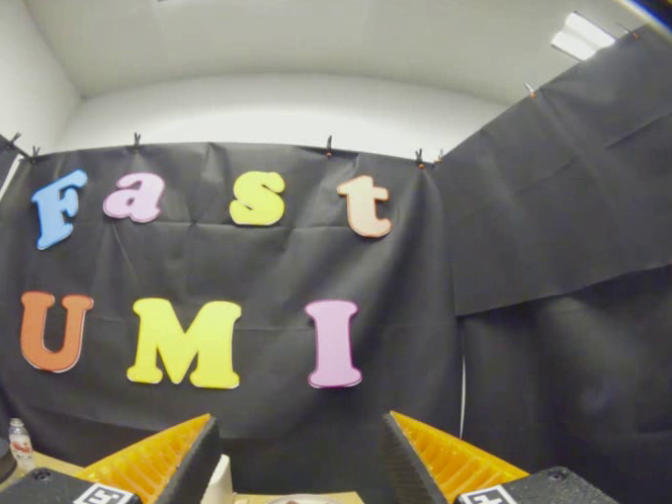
From where this photo was taken, how far away is the surface at (535, 296)?
=> The camera is 80.9 cm from the surface at (535, 296).
Determine whether the surface at (271, 384) is positioned at a distance of less than 140 cm from the camera.
=> Yes.
Give an estimate of the distance between the surface at (138, 202) and the surface at (271, 384).
=> It comes to 87.7 cm.
